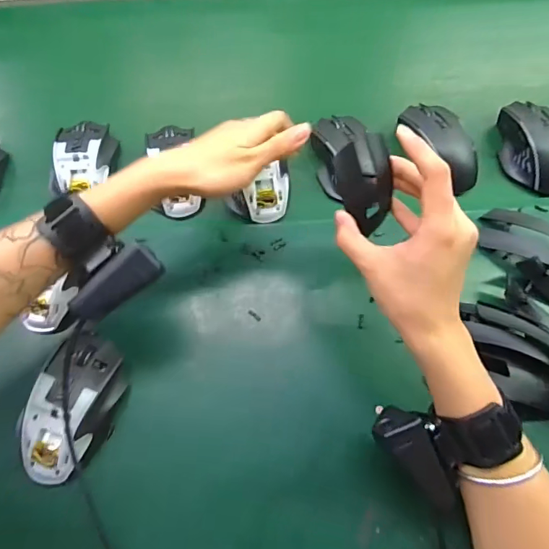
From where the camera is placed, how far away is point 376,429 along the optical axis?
0.346 metres

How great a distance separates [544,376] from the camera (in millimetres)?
408

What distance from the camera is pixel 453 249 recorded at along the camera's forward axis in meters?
0.309

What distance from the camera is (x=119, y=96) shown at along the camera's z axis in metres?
0.912

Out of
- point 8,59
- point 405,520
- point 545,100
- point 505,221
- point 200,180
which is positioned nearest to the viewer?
point 200,180

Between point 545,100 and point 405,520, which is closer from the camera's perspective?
point 405,520

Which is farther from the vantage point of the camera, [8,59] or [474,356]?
[8,59]

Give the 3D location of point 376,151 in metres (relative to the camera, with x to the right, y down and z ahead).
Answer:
(0.077, -0.098, 0.344)

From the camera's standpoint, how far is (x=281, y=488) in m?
0.384

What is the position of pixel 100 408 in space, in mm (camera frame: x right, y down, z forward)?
(-147, 111, 359)

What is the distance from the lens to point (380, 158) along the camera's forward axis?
1.136 feet

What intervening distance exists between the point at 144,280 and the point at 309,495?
22.6 cm

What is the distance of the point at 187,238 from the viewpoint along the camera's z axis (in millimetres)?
505

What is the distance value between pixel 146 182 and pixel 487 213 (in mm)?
375

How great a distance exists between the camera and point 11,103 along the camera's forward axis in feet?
2.382

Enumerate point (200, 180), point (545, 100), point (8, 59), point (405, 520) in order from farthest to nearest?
point (8, 59)
point (545, 100)
point (405, 520)
point (200, 180)

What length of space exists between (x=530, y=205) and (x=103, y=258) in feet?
1.475

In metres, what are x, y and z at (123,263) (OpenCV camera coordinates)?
(-0.110, -0.009, 0.301)

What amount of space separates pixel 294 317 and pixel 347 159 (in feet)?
0.545

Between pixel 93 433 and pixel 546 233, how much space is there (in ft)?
1.518

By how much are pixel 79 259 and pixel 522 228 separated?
0.431 meters

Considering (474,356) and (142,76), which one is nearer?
(474,356)

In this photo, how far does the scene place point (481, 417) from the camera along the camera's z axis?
0.330 m
